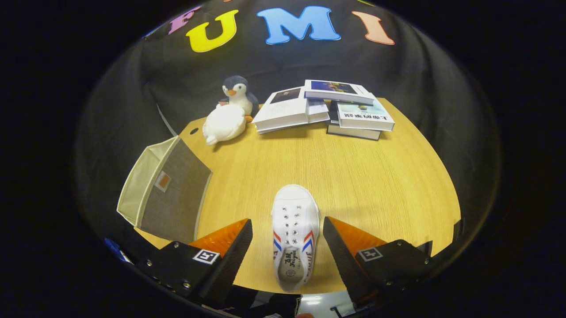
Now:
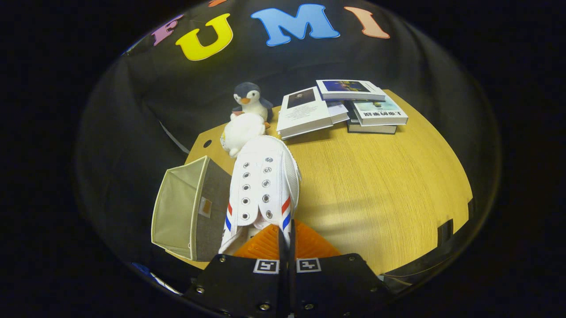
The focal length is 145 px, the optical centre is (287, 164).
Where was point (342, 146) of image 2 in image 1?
[316, 146]
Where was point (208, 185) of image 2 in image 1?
[171, 161]
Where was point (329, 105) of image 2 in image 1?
[311, 104]
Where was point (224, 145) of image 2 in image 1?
[204, 133]
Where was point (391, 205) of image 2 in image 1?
[357, 215]
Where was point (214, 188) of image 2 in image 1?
[177, 166]
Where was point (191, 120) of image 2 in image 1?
[184, 108]
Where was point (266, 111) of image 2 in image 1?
[251, 105]
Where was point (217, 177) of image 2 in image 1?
[183, 157]
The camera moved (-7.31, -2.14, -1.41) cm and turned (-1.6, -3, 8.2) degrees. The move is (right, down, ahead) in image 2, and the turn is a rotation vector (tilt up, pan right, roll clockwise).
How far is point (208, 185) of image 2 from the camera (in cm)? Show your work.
Match in image 1: (171, 161)
Lens distortion: too large to triangulate
Estimated depth: about 27.7 cm
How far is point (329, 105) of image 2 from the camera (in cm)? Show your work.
Match in image 1: (311, 104)
Lens distortion: too large to triangulate
Estimated depth: about 45.8 cm
